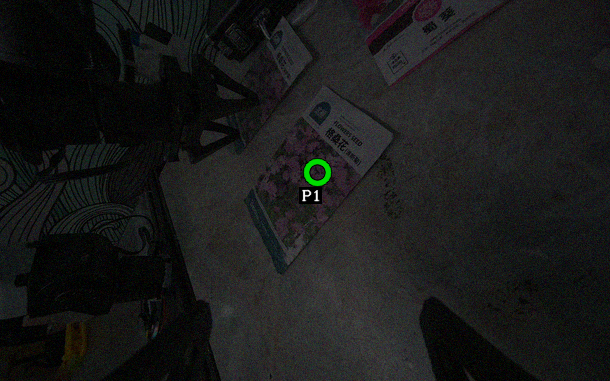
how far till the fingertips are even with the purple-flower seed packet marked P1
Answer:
5.7 inches
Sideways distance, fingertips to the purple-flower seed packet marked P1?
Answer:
0.3 inches right
